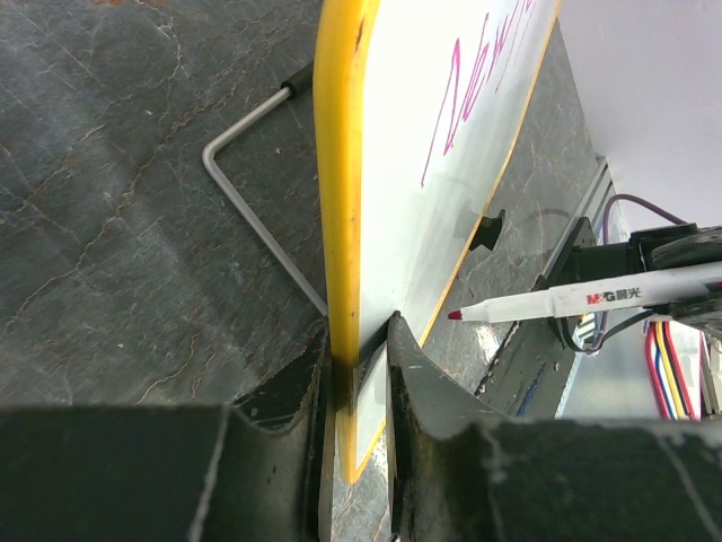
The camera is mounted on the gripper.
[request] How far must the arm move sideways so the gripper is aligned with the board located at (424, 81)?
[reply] right 1.4cm
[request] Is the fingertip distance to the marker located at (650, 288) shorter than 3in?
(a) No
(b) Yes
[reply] a
